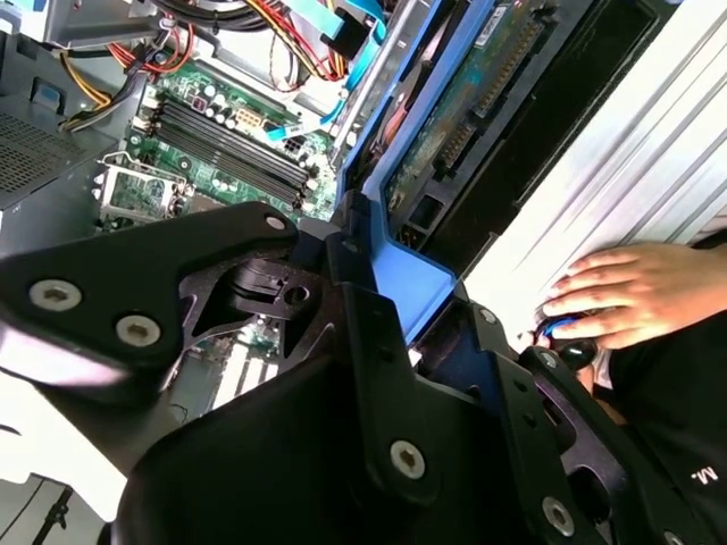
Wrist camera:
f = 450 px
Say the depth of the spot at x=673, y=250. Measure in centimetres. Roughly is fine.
44 centimetres.
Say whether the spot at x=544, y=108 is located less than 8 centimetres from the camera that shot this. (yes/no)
no
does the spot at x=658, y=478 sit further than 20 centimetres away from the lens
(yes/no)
no
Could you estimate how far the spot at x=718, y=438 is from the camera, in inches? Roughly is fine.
22 inches.
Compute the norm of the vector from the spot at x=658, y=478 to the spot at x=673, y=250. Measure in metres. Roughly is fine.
0.43 metres or so.
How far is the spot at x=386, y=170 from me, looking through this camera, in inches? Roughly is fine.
6 inches.
